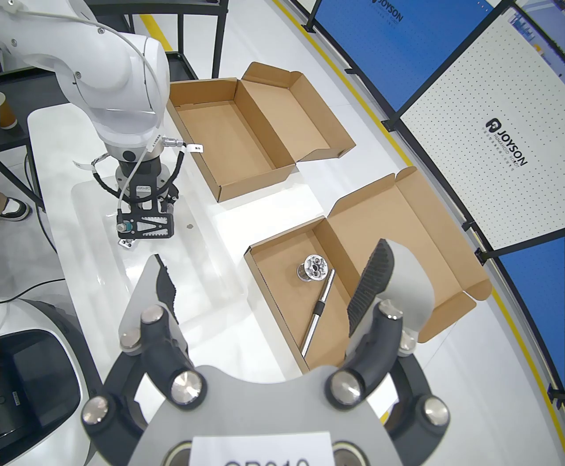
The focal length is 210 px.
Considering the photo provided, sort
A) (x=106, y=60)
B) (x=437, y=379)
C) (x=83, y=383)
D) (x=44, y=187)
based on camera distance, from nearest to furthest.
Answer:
1. (x=106, y=60)
2. (x=44, y=187)
3. (x=83, y=383)
4. (x=437, y=379)

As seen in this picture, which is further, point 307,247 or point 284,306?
point 307,247

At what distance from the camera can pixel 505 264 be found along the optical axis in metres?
1.37

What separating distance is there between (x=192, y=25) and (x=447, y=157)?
202.9 cm

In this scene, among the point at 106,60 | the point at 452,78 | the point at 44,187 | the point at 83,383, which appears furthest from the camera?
the point at 452,78

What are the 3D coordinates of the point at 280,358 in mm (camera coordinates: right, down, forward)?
(3, 248, 430)

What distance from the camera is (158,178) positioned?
32.5cm

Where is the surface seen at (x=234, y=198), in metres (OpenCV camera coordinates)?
(-0.110, -0.084, 0.518)

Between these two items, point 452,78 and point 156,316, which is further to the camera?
point 452,78

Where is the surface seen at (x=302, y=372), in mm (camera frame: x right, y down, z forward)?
(45, 276, 428)

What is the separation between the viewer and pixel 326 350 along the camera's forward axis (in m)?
0.46

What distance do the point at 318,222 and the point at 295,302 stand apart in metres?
0.19

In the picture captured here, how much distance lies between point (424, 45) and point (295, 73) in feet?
4.21

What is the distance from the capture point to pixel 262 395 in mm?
57

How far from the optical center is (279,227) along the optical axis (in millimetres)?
528

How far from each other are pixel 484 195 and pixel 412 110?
755 millimetres

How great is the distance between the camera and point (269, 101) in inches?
23.41

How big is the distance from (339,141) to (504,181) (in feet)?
4.50

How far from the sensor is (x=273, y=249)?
499 mm

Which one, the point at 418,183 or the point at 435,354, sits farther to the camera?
the point at 435,354

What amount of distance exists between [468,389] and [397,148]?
1556mm

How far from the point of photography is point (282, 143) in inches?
21.15

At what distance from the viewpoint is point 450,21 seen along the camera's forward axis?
1.09 metres
